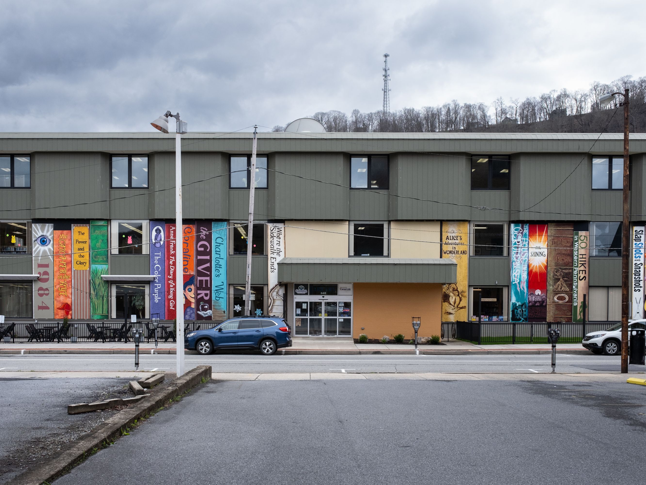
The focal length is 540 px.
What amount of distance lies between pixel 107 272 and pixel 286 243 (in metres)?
10.3

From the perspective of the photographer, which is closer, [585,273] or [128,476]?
[128,476]

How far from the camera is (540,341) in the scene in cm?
2786

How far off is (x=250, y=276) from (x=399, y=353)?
821cm

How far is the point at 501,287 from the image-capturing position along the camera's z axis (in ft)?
101

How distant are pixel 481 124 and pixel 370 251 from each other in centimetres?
5140

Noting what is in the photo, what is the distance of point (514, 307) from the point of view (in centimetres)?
3055

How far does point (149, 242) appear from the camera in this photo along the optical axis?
3035 centimetres

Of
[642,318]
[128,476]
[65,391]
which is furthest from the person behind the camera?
[642,318]

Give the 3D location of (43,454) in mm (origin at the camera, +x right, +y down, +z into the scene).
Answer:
(-3460, 2618, 6574)

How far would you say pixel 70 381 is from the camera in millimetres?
12933

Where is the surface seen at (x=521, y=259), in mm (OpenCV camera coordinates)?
(11181, 936, 30687)

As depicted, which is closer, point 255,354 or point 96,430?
point 96,430

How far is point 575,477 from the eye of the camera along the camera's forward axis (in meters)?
6.11

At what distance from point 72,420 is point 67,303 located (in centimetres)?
2397

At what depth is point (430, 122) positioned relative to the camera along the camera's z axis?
7616 centimetres

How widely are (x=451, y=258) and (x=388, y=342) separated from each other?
6.37m

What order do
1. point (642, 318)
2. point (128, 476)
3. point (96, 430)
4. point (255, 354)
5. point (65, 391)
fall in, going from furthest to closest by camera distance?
point (642, 318) → point (255, 354) → point (65, 391) → point (96, 430) → point (128, 476)

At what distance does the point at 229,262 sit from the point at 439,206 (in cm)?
1218

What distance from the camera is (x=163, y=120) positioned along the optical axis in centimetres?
1287

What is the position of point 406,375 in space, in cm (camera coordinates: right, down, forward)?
(249, 397, 1618)

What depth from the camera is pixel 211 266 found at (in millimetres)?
30255

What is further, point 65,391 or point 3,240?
point 3,240
